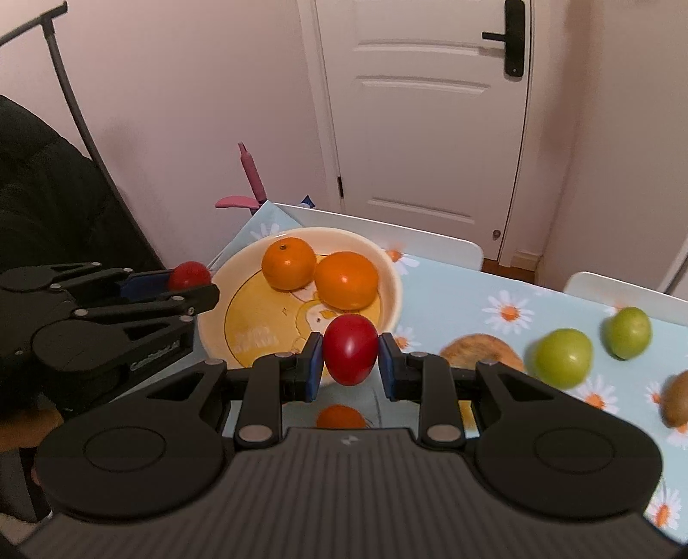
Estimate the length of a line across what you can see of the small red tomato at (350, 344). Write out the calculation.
Real size ≈ 3.1 cm
Opposite edges: (350, 314), (350, 385)
Size in the image = 385 - 314 = 71 px
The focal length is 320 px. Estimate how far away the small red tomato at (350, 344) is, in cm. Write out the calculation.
Distance = focal length * real size / size in the image = 320 * 3.1 / 71 = 14.0 cm
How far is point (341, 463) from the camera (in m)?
0.049
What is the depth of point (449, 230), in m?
1.385
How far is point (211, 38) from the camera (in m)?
0.674
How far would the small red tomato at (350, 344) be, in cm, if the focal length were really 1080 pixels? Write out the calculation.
Distance = focal length * real size / size in the image = 1080 * 3.1 / 71 = 47.2 cm
